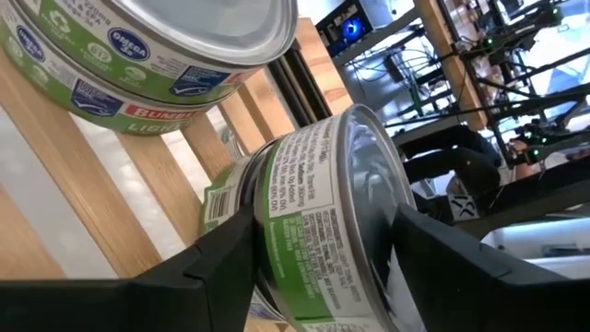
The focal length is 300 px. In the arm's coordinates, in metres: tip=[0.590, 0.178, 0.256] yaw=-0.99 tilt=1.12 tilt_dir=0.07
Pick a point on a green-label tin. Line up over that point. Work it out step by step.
Green-label tin: pixel (322, 203)
Going straight down, the gripper lands at: (325, 221)
Gap right in the picture ≈ -0.023 m
Gap up in the picture ≈ -0.005 m (measured parallel to the ground, though from here the point appears above the landing spot)
Picture right, in the arm's axes = (cos(yaw), sin(yaw)) = (cos(-0.99), sin(-0.99)) = (0.549, -0.836)
Picture up, in the arm's axes = (-sin(yaw), cos(yaw)) = (0.836, 0.549)
Move = gap right × picture right + gap up × picture up = -0.023 × (0.549, -0.836) + (-0.005) × (0.836, 0.549) = (-0.017, 0.016) m
Target = tip + move = (0.590, 0.178) + (-0.017, 0.016) = (0.573, 0.194) m
Distance to move = √((-0.017)² + 0.016²) = 0.023 m
Lined up before the move (within 0.02 m)? 0.023 ≥ 0.02, so no
